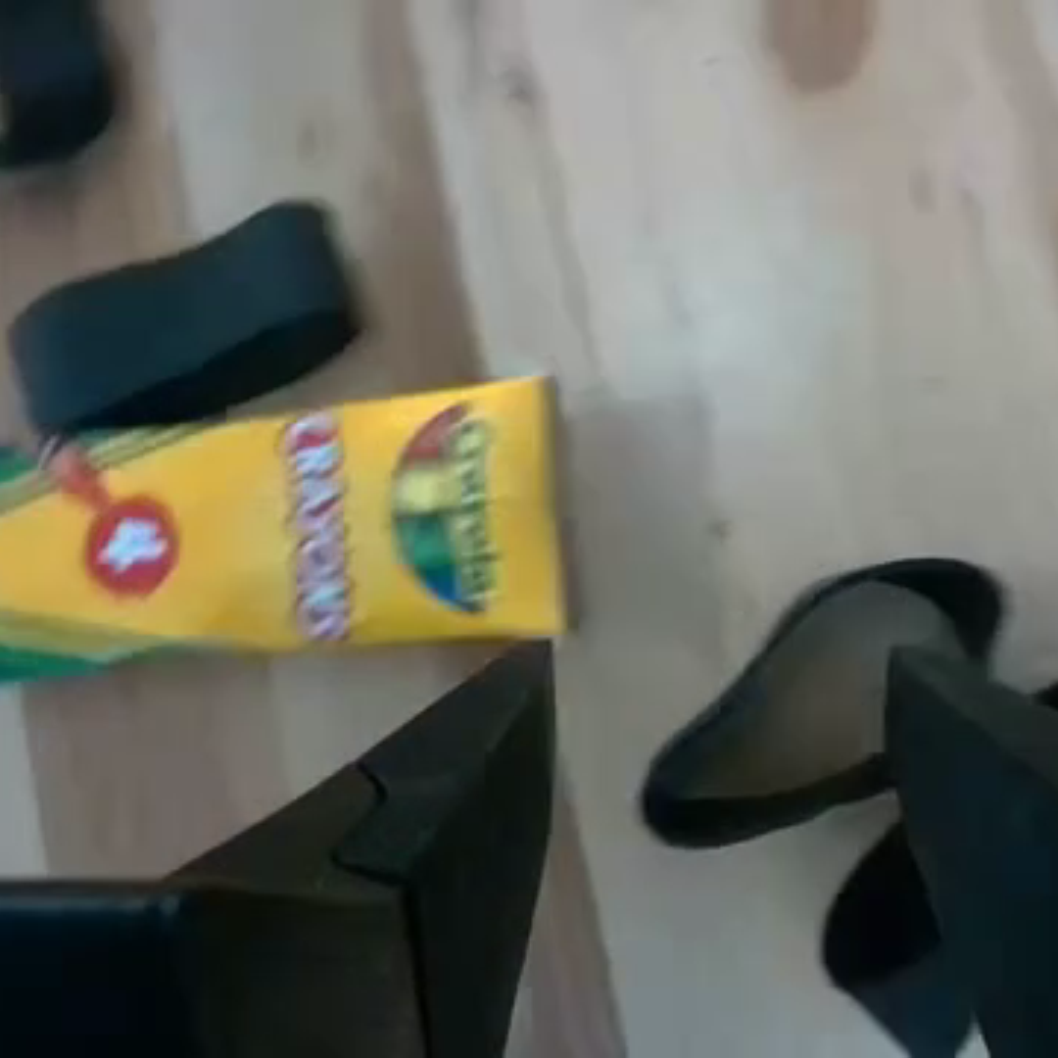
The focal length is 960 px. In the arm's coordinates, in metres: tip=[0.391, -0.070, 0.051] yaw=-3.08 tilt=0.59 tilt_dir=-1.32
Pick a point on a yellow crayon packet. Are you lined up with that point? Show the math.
Yellow crayon packet: at (257, 553)
Where the gripper would land: (728, 713)
Error right in the picture: about -0.065 m
Error up in the picture: about 0.022 m
Picture right, in the arm's axes = (cos(yaw), sin(yaw)) = (cos(-3.08), sin(-3.08)) = (-0.998, -0.062)
Picture up, in the arm's axes = (-sin(yaw), cos(yaw)) = (0.062, -0.998)
Move = error right * picture right + error up * picture up = -0.065 * (-0.998, -0.062) + 0.022 * (0.062, -0.998) = (0.066, -0.018) m
Goal = tip + move = (0.391, -0.070) + (0.066, -0.018) = (0.457, -0.088) m
Length of the move = sqrt(0.066^2 + (-0.018)^2) = 0.068 m
Lined up (within 0.02 m)? 0.068 >= 0.02, so no
